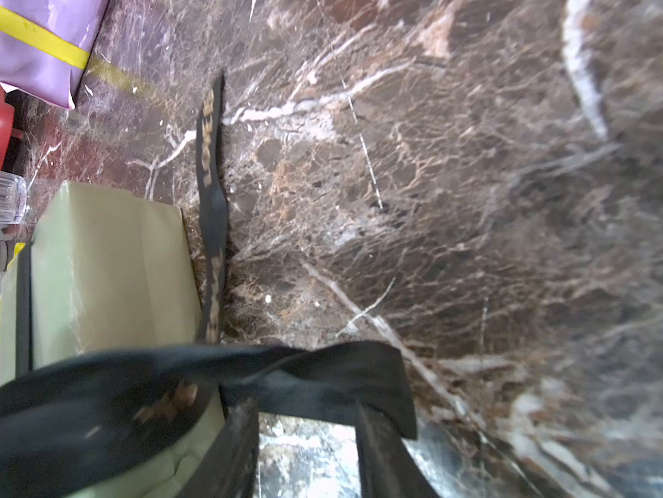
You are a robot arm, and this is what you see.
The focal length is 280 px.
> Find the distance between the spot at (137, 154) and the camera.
210 millimetres
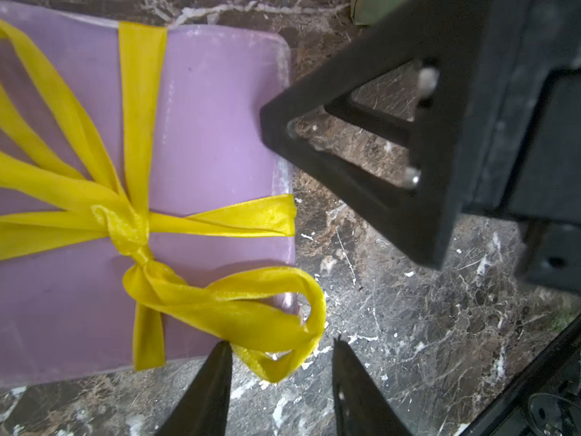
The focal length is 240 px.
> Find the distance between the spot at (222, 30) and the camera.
103 millimetres
